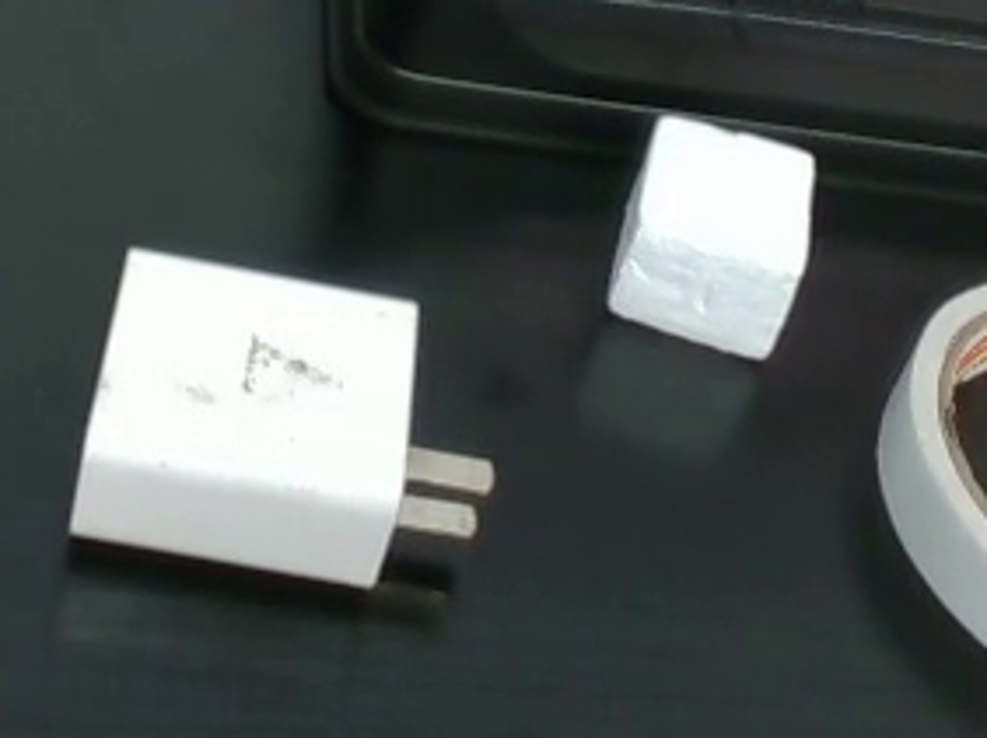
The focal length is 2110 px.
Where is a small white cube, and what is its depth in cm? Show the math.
Location: (712, 236)
Edges: (686, 342), (746, 134)
Size in pixels = √((746 - 686)² + (342 - 134)²) = 216 px
Actual size ≈ 4.4 cm
Depth = focal length · actual size / size in pixels = 2110 · 4.4 / 216 = 43.0 cm
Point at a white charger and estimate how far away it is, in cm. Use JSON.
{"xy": [257, 421], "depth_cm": 35.8}
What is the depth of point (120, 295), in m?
0.372
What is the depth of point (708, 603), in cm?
37.7
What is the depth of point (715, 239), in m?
0.413
